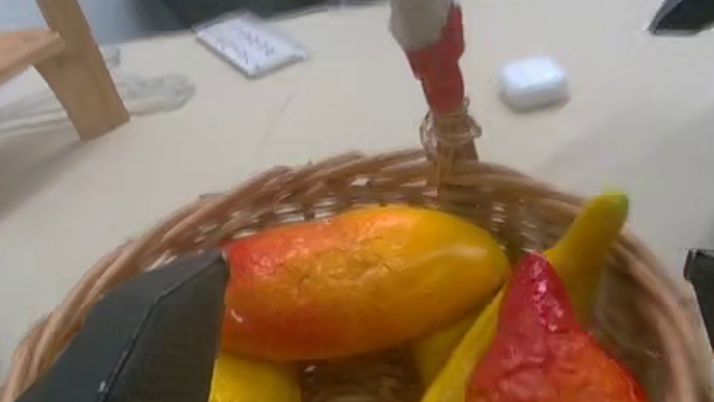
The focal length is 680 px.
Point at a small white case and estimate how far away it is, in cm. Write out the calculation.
Pixel: (532, 84)
Edges: (500, 89), (566, 78)
Span in pixels = √((566 − 500)² + (89 − 78)²) = 67 px
True span ≈ 5.0 cm
Depth = focal length × true span ÷ span in pixels = 680 × 5.0 ÷ 67 = 50.7 cm
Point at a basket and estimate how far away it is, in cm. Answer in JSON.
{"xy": [646, 312], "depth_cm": 18.8}
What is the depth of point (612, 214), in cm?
19.5
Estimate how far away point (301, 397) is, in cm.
26.8
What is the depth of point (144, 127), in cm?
65.6
